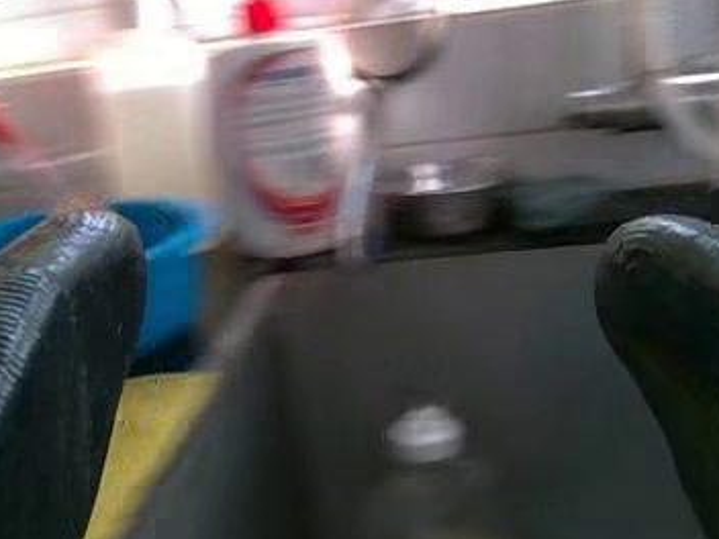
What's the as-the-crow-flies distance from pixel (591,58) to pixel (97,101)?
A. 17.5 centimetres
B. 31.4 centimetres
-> B. 31.4 centimetres
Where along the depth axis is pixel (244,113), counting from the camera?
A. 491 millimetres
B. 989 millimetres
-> A. 491 millimetres
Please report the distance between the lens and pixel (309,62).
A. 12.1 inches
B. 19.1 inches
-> B. 19.1 inches
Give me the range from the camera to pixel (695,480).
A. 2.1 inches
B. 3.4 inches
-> B. 3.4 inches
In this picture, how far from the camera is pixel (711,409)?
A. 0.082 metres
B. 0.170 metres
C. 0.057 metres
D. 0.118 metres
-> A. 0.082 metres
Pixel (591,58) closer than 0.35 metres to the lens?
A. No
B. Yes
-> A. No
